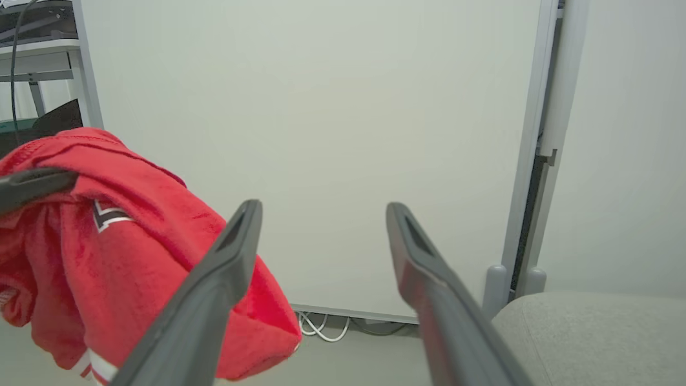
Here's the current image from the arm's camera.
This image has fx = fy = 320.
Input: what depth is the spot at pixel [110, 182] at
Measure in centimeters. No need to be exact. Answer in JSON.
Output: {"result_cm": 15}
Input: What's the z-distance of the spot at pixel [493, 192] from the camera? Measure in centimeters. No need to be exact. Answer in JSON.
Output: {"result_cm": 67}
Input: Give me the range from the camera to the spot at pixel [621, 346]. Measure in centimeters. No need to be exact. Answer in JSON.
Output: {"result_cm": 33}
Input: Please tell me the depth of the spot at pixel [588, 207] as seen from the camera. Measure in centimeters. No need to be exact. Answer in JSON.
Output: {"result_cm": 64}
